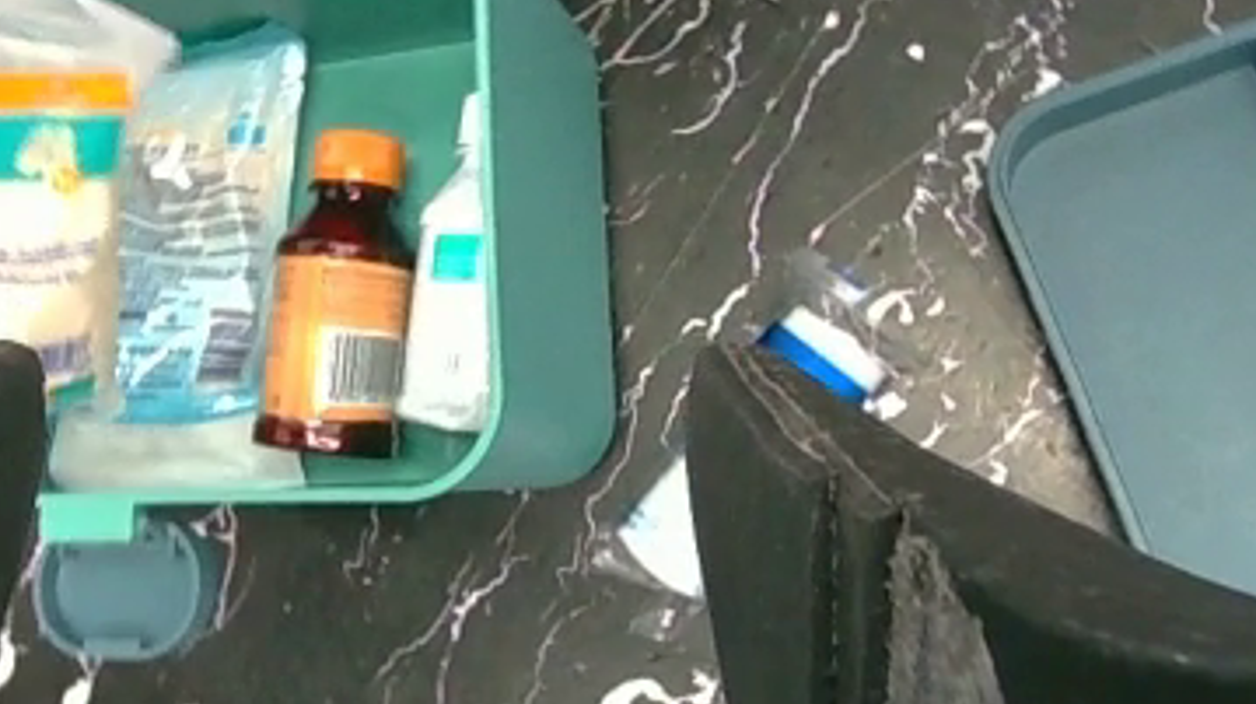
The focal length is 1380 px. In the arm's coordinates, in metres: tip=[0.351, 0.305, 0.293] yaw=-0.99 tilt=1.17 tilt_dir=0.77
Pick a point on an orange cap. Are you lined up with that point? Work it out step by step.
Orange cap: at (358, 159)
Spot straight below the gripper: (781, 489)
Offset right in the picture ≈ -0.114 m
Offset up in the picture ≈ 0.101 m
Picture right, in the arm's axes = (cos(yaw), sin(yaw)) = (cos(-0.99), sin(-0.99)) = (0.549, -0.836)
Picture up, in the arm's axes = (-sin(yaw), cos(yaw)) = (0.836, 0.549)
Move = offset right × picture right + offset up × picture up = -0.114 × (0.549, -0.836) + 0.101 × (0.836, 0.549) = (0.022, 0.151) m
New position = tip + move = (0.351, 0.305) + (0.022, 0.151) = (0.373, 0.456) m
Length of the move = √(0.022² + 0.151²) = 0.153 m
Lined up (within 0.02 m)? 0.153 ≥ 0.02, so no
